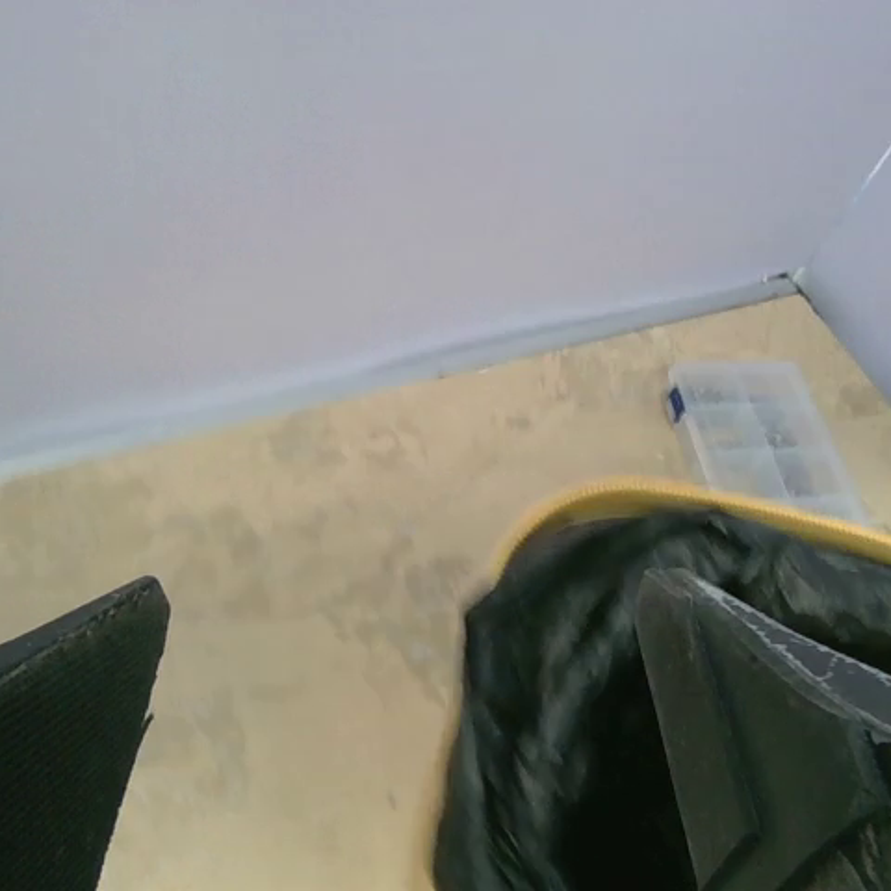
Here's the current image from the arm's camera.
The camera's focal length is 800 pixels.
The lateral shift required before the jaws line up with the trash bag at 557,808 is 3.8 cm to the right.
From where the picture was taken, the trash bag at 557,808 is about 23.8 cm away.
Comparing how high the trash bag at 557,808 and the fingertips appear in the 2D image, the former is lower.
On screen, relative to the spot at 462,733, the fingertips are higher.
